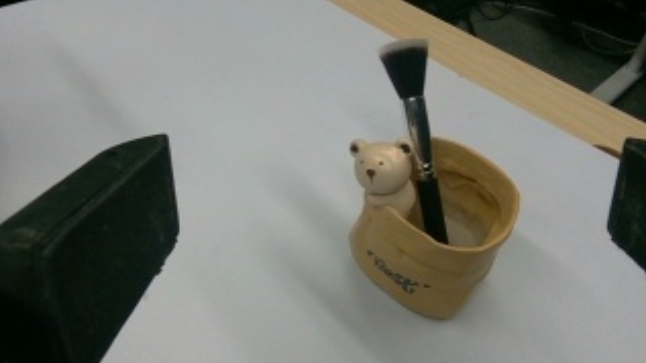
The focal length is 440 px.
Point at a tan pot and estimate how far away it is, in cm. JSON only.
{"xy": [428, 272], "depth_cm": 22.0}
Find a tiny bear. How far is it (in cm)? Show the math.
Pixel: (384, 160)
Opposite edges: (359, 179), (407, 177)
Size in the image = √((407 − 359)² + (179 − 177)²) = 48 px
Physical size ≈ 2.3 cm
Distance from the camera = focal length × physical size ÷ size in the image = 440 × 2.3 ÷ 48 = 21.1 cm
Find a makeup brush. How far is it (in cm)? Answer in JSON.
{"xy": [402, 54], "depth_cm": 23.4}
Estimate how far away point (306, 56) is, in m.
0.441
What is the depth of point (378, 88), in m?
0.409
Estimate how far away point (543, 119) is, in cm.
38.6
